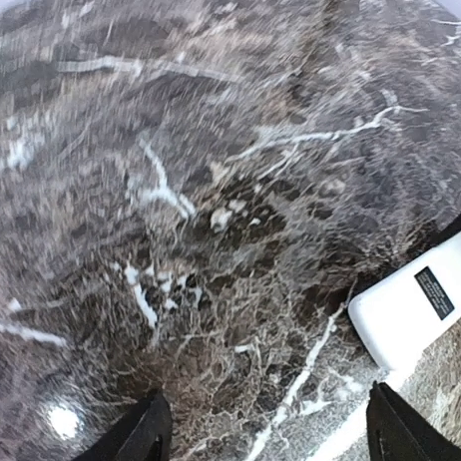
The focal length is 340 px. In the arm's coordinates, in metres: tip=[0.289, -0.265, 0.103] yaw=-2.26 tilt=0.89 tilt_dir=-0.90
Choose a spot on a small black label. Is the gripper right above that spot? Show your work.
Small black label: at (426, 278)
Spot straight below the gripper: (227, 390)
Gap right in the image ~ 0.131 m
Gap up in the image ~ 0.065 m
Image right, in the arm's axes = (cos(yaw), sin(yaw)) = (cos(-2.26), sin(-2.26)) = (-0.636, -0.772)
Image up, in the arm's axes = (-sin(yaw), cos(yaw)) = (0.772, -0.636)
Move = gap right * image right + gap up * image up = 0.131 * (-0.636, -0.772) + 0.065 * (0.772, -0.636) = (-0.033, -0.142) m
Goal = tip + move = (0.289, -0.265) + (-0.033, -0.142) = (0.256, -0.407) m
Length of the move = sqrt((-0.033)**2 + (-0.142)**2) = 0.146 m
Lined up (within 0.02 m)? 0.146 >= 0.02, so no
